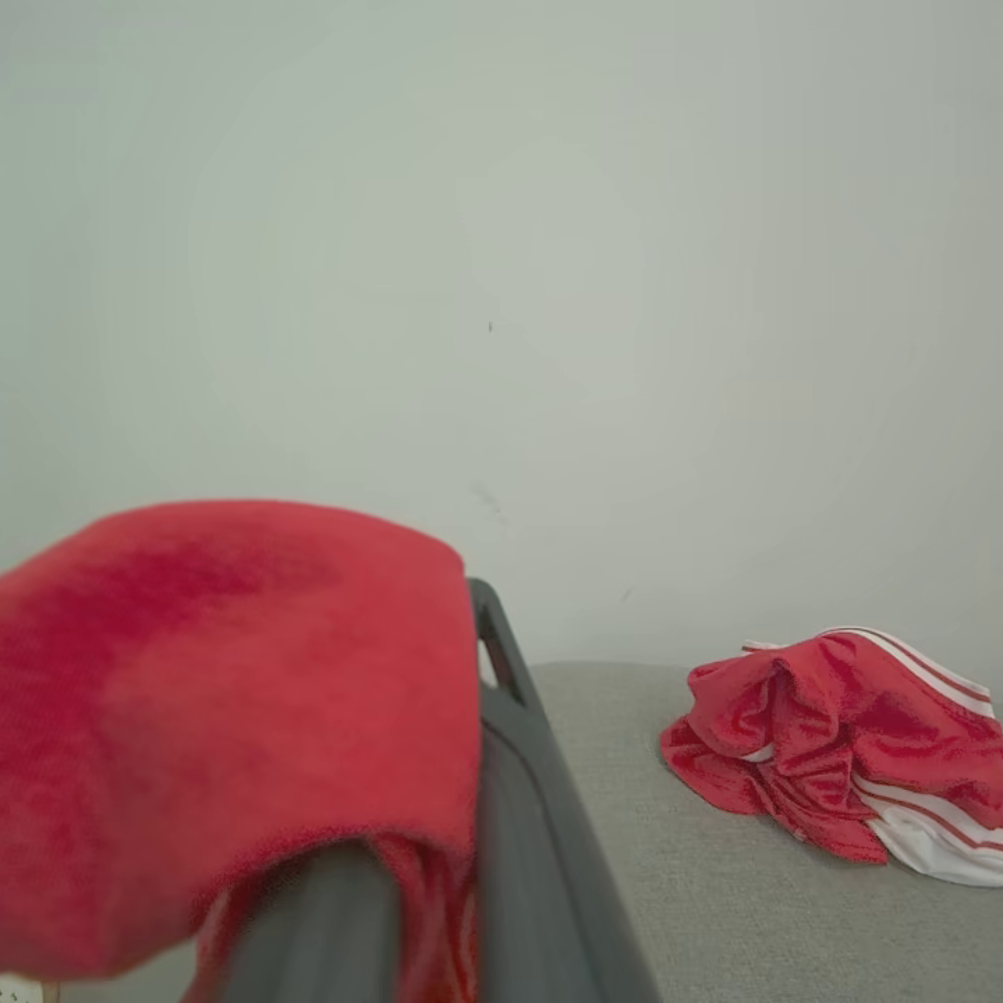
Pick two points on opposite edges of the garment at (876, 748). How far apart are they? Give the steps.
Physical span ≈ 11.7 cm
Edge pixels: (835, 852), (916, 651)
Apparent span = √((916 - 835)² + (852 - 651)²) = 217 px
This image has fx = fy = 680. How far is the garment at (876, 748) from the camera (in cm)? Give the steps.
Distance from the camera = focal length · physical span / apparent span = 680 · 11.7 / 217 = 36.7 cm
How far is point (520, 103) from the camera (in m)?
0.554
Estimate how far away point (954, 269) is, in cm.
58.4
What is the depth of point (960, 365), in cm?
61.2
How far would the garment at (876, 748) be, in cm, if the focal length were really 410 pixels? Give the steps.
Distance from the camera = focal length · physical span / apparent span = 410 · 11.7 / 217 = 22.1 cm
